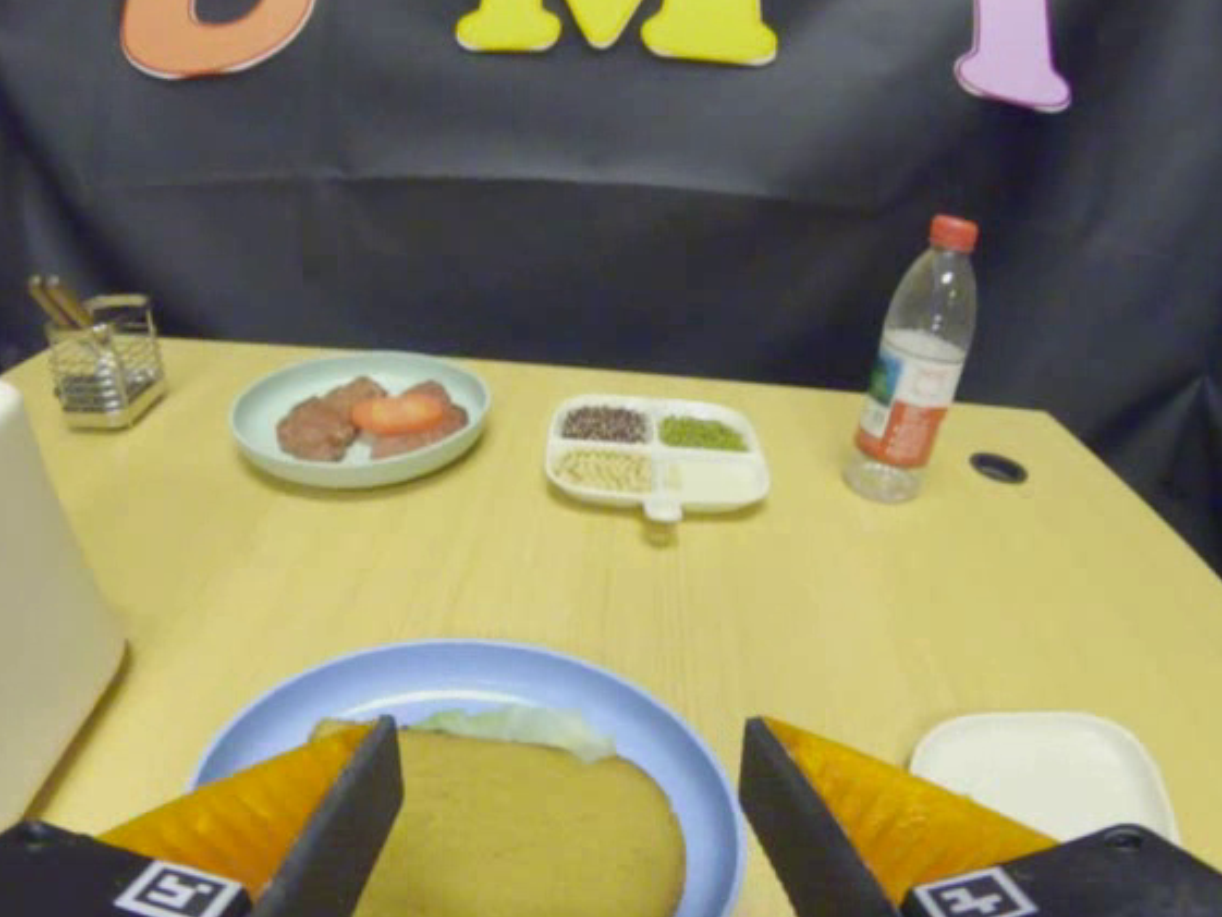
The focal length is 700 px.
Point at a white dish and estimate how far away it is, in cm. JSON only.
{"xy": [401, 371], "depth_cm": 59.7}
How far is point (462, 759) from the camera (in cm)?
22.2
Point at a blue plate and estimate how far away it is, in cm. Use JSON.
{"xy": [412, 680], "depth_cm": 28.2}
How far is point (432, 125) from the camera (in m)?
0.684
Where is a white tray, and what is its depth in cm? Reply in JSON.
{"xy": [702, 480], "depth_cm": 48.4}
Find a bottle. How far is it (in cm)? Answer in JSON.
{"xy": [935, 306], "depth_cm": 43.0}
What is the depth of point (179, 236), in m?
0.706
